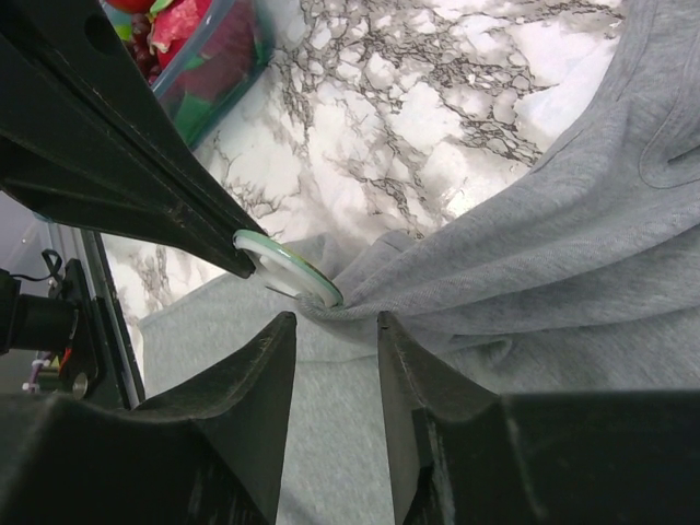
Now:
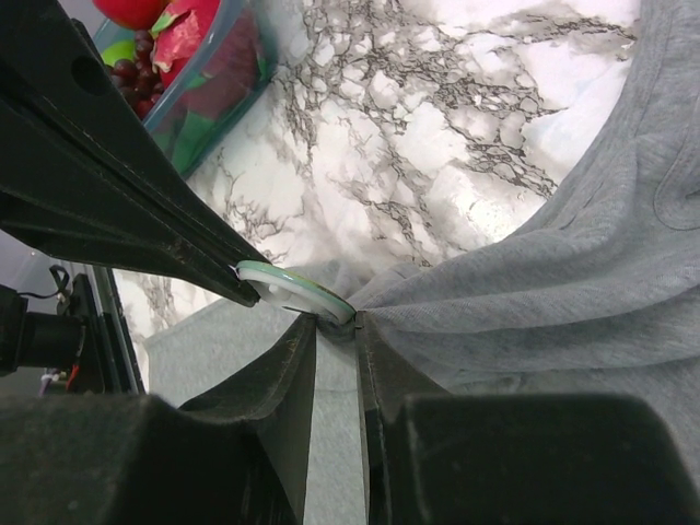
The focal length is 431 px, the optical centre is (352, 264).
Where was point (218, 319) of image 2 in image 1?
[213, 298]
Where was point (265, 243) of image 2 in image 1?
[261, 222]
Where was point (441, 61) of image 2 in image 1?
[436, 43]
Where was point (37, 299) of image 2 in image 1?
[30, 281]
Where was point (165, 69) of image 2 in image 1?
[163, 49]
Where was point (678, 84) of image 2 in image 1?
[663, 58]
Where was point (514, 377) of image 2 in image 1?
[506, 340]
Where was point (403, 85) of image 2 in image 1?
[398, 66]
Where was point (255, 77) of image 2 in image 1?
[252, 60]
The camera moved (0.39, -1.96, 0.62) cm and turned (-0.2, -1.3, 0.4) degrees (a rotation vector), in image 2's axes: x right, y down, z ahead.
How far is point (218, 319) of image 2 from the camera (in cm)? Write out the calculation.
Match in image 1: (213, 298)
Lens distortion: small
Without the rotation = (213, 298) rotated by (0.2, 1.3, -0.4) degrees = (224, 297)
Disparity in y = 297 − 319 = -22 px
Pixels from centre = 297 − 264 = 33 px
Depth = (focal length × move down − pixels from centre × move ahead) / disparity = (431 × (-1.96) − 33 × 0.62) / (-22) = (-844.76 − 20.46) / (-22) = -865.22 / (-22) = 39.3 cm
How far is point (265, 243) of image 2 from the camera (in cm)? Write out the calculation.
Match in image 1: (261, 222)
Lens distortion: small
Without the rotation = (261, 222) rotated by (0.2, 1.3, -0.4) degrees = (271, 221)
Disparity in y = 221 − 243 = -22 px
Pixels from centre = 221 − 264 = -43 px
Depth = (focal length × move down − pixels from centre × move ahead) / disparity = (431 × (-1.96) − (-43) × 0.62) / (-22) = (-844.76 − (-26.66)) / (-22) = -818.1 / (-22) = 37.2 cm
